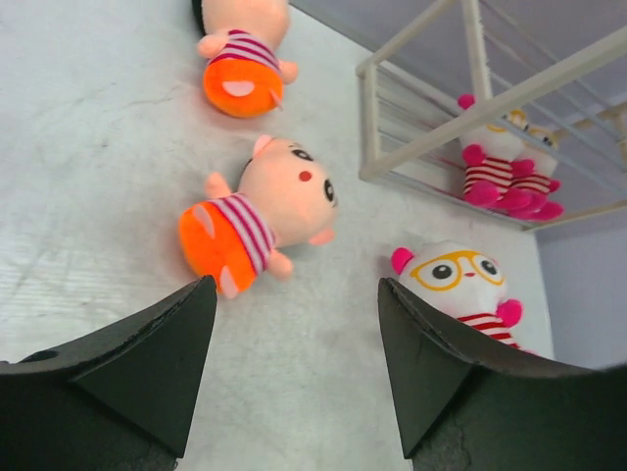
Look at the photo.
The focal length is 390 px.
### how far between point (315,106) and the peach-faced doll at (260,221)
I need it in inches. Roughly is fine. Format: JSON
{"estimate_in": 10}

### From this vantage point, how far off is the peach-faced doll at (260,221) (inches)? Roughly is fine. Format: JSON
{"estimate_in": 14}

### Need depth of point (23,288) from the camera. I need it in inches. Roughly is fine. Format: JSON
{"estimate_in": 12}

